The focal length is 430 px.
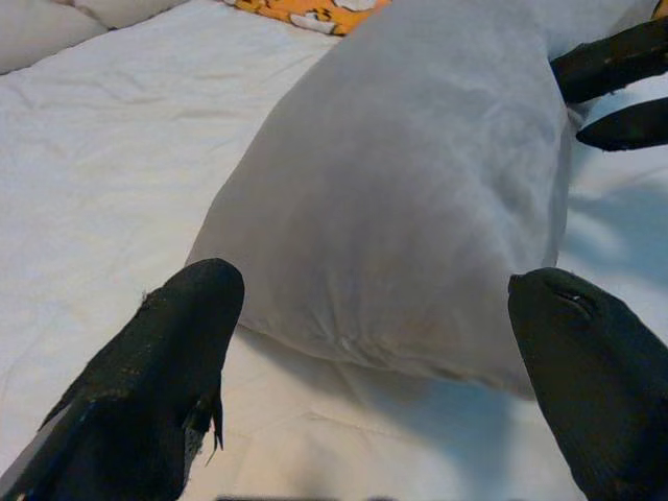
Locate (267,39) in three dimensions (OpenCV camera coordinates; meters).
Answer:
(-0.114, -0.354, 0.696)

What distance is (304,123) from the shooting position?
205 millimetres

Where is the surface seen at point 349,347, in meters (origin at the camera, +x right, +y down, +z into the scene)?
(0.006, 0.045, 0.203)

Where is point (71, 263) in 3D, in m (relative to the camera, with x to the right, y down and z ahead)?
(-0.238, 0.009, 0.378)

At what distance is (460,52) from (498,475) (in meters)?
0.213

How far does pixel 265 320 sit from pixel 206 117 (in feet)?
1.302

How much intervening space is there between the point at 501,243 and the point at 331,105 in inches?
4.08

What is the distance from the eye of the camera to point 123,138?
532 millimetres

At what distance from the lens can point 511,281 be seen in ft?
0.336

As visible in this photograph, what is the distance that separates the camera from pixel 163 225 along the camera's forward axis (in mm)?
395

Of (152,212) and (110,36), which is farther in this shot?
(110,36)

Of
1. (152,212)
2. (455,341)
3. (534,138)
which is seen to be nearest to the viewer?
(455,341)

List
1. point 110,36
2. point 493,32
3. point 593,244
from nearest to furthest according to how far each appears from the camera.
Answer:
point 493,32 → point 593,244 → point 110,36

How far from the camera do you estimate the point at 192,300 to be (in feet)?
0.255

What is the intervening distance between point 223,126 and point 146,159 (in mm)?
97

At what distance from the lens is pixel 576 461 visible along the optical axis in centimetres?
7.3

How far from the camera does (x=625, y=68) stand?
0.720ft

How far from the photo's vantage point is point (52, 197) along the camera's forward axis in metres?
0.463

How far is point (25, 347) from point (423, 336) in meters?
0.311

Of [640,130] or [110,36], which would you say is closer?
[640,130]

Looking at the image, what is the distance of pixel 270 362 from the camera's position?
270 mm

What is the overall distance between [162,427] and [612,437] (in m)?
0.069

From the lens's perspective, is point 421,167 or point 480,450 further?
point 480,450
